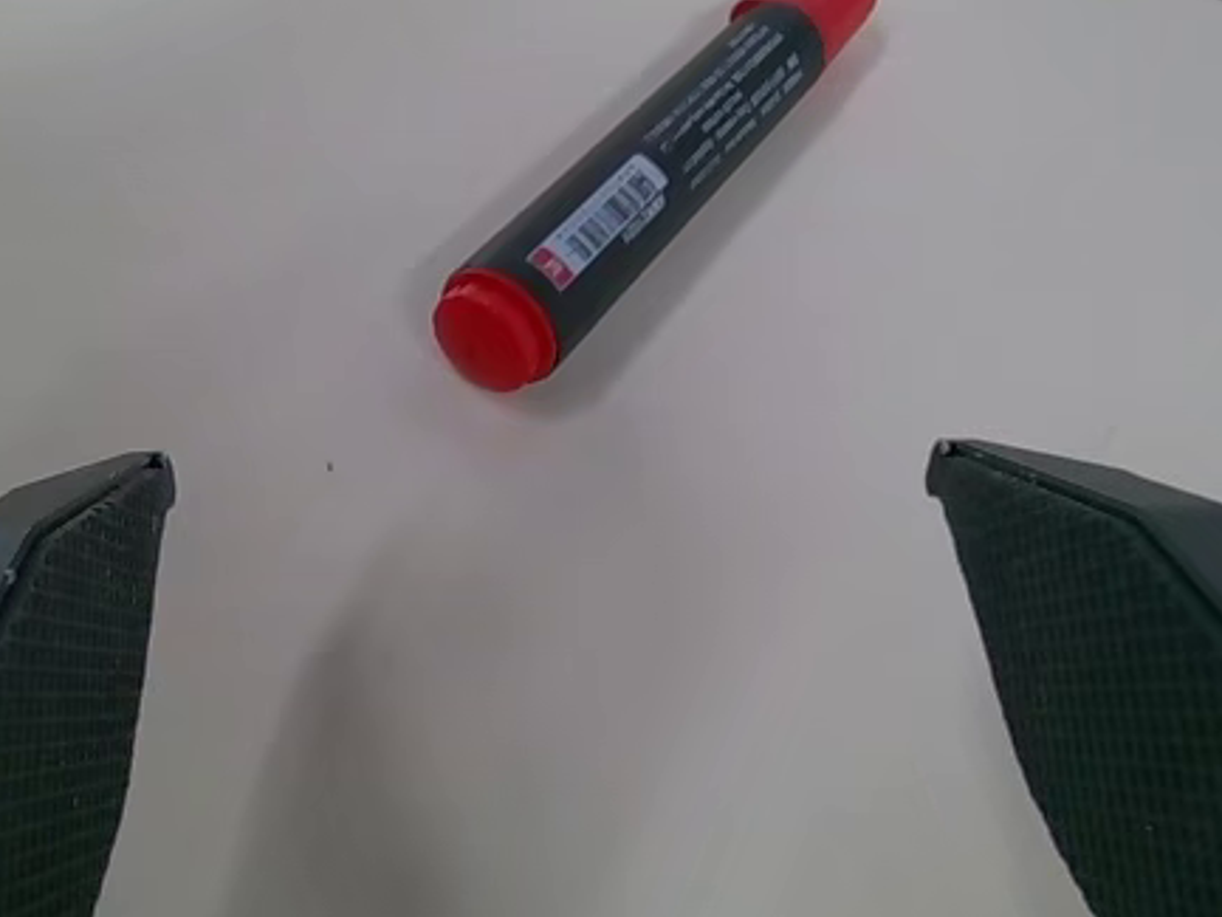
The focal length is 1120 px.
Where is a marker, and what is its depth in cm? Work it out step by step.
Position in the image: (656, 215)
Opposite edges: (620, 124), (702, 206)
Apparent size = sqrt((702 - 620)**2 + (206 - 124)**2) = 116 px
Real size ~ 1.8 cm
Distance from the camera = focal length * real size / apparent size = 1120 * 1.8 / 116 = 17.4 cm
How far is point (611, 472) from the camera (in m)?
0.151
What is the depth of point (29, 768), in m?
0.069
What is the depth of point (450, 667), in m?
0.130
